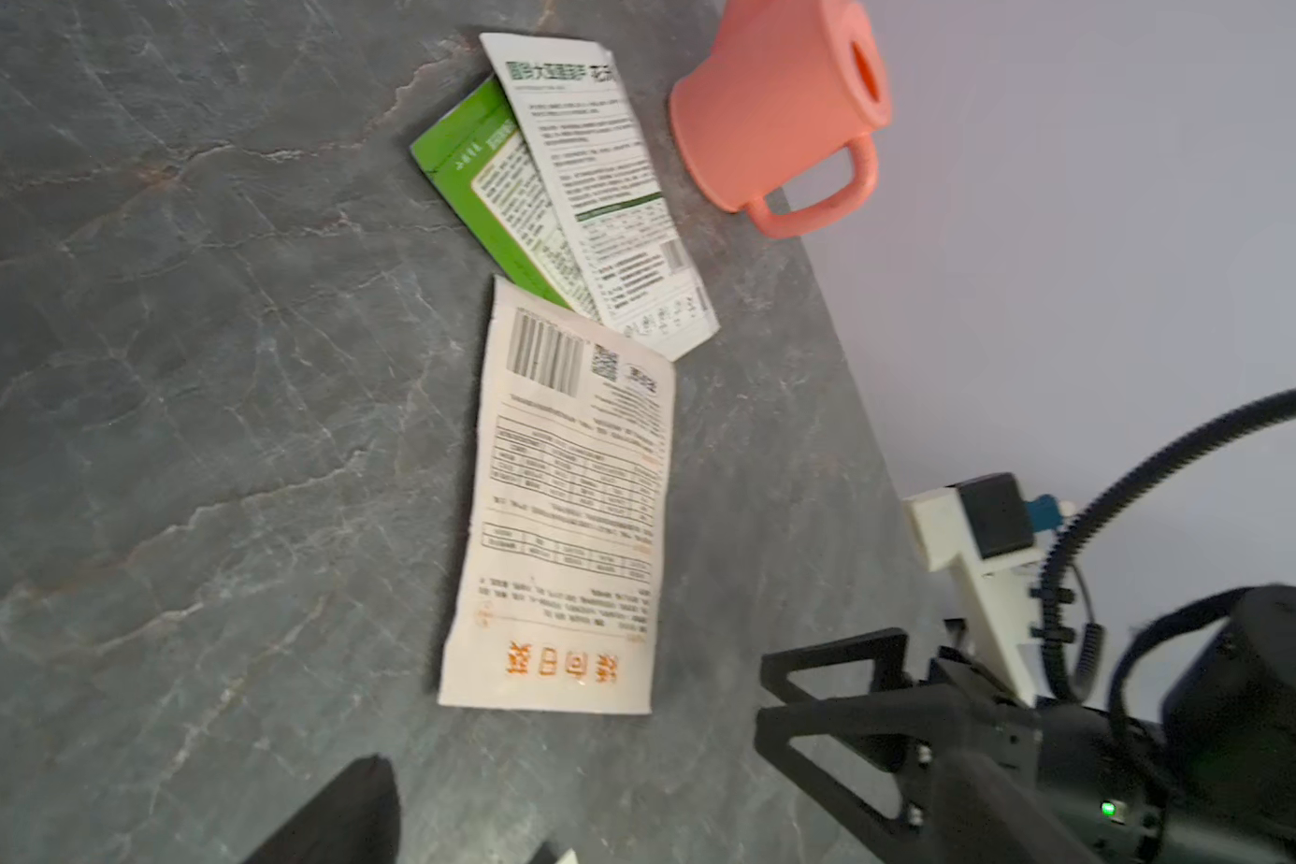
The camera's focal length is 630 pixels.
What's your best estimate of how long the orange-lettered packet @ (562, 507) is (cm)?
Roughly 17.0cm.
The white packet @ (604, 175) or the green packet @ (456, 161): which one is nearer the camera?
Should be the green packet.
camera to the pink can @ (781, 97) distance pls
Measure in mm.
The depth is 390mm.
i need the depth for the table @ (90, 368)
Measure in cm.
Roughly 17.4cm from the viewpoint.
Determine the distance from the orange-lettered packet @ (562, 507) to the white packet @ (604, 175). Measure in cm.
The distance is about 17.9cm.
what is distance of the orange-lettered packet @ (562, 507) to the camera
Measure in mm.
286mm, roughly.
